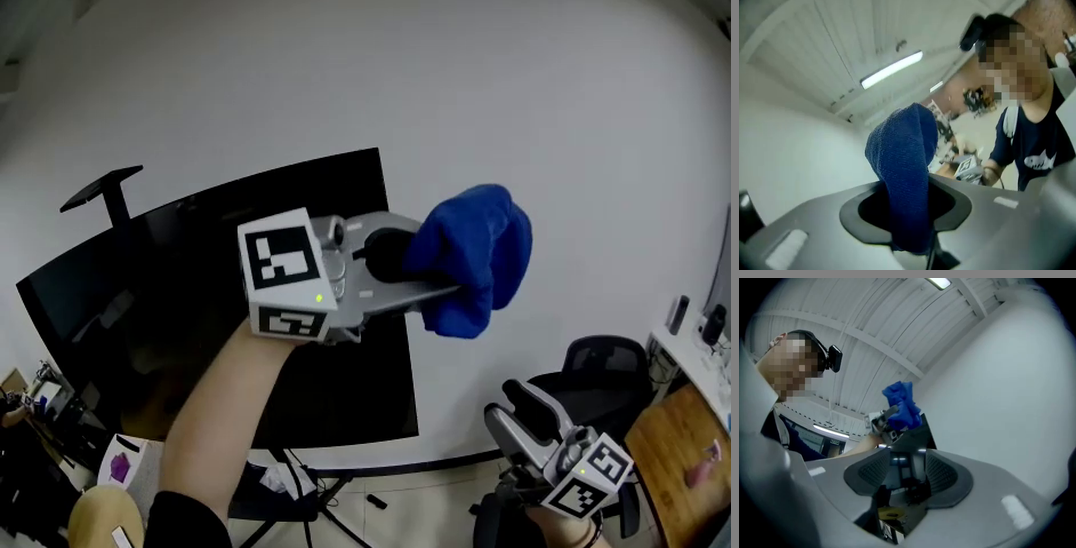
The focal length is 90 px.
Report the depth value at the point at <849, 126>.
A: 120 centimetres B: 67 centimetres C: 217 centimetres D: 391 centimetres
C
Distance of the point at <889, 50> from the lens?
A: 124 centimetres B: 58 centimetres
A
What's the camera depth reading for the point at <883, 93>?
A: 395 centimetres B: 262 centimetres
B
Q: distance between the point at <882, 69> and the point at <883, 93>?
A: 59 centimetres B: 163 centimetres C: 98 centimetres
B
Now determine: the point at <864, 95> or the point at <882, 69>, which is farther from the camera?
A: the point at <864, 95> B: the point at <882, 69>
A
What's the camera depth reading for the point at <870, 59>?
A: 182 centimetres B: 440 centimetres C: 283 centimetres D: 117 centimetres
D
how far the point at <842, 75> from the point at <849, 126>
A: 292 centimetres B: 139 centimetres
B
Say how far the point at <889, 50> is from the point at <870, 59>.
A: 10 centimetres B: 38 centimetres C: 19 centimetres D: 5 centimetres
B
